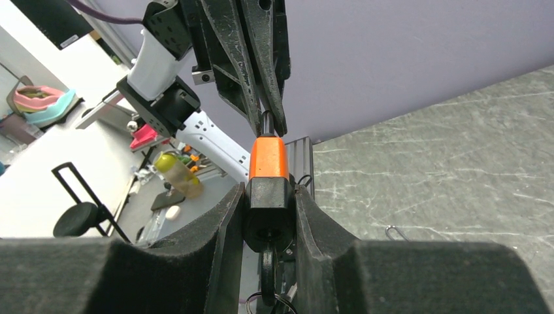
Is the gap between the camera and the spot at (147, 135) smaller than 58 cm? No
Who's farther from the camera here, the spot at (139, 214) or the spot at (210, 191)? The spot at (139, 214)
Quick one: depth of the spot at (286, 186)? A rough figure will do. 12 cm
